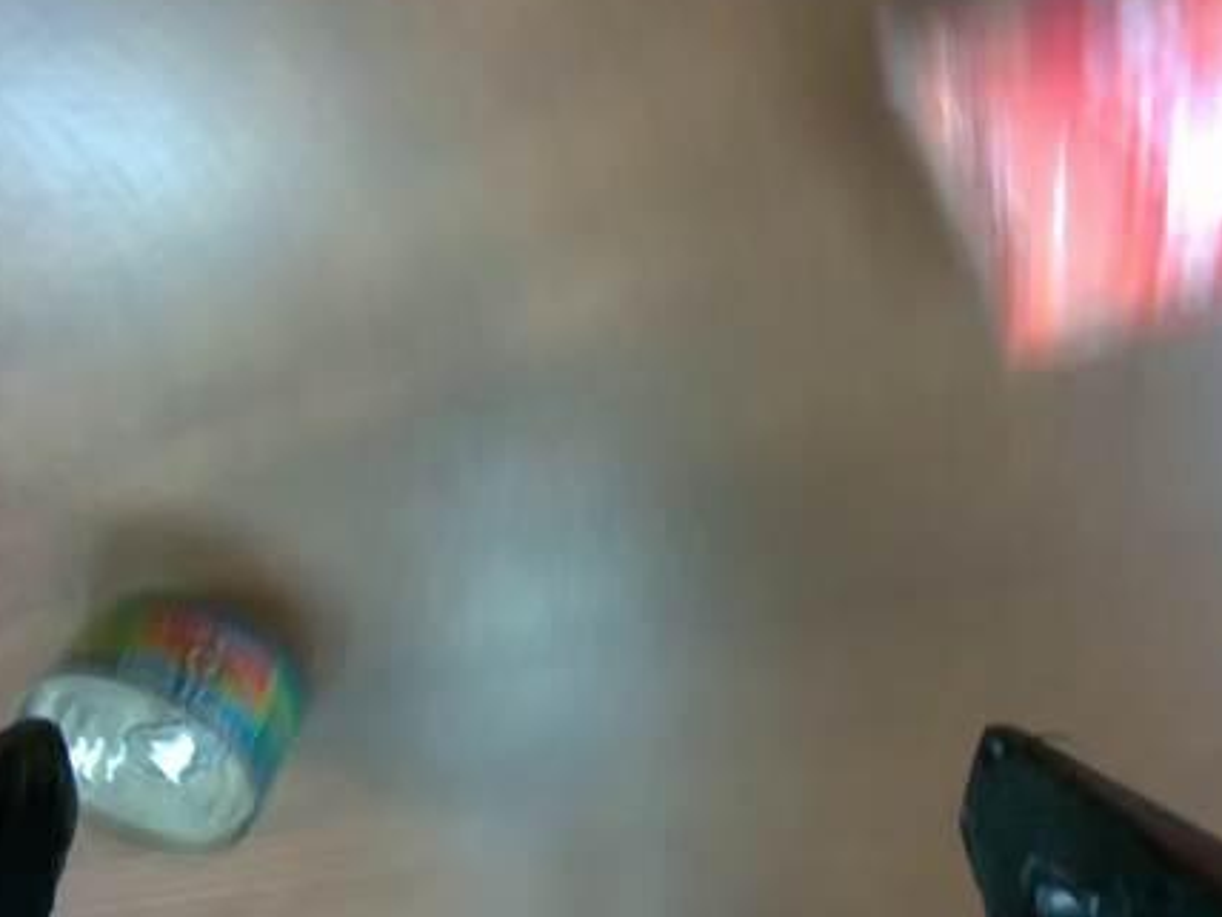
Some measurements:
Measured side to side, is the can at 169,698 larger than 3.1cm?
yep
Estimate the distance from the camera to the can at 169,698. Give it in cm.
24.5cm
